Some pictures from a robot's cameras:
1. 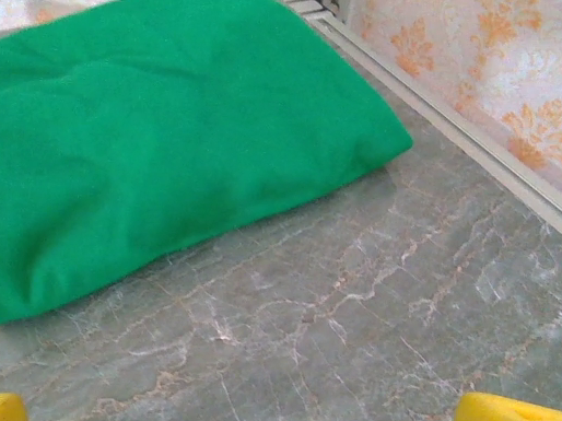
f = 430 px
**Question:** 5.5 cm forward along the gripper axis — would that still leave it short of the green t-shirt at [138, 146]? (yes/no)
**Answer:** Yes

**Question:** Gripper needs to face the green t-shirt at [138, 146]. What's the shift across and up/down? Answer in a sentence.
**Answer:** That's 4.7 cm left and 3.0 cm up.

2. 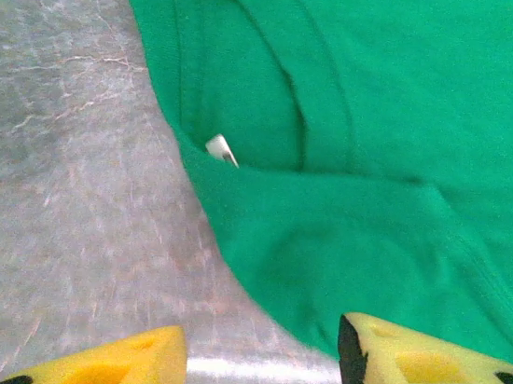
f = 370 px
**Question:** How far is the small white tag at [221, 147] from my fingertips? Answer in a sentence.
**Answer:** It measures 8.5 cm.

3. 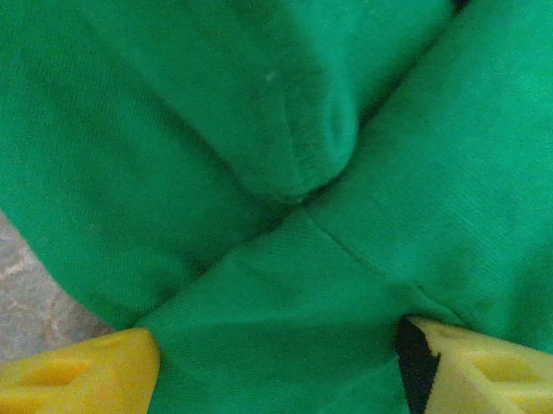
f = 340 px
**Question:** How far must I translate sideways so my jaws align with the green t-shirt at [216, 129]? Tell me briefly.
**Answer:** About 1.3 cm left, I think.

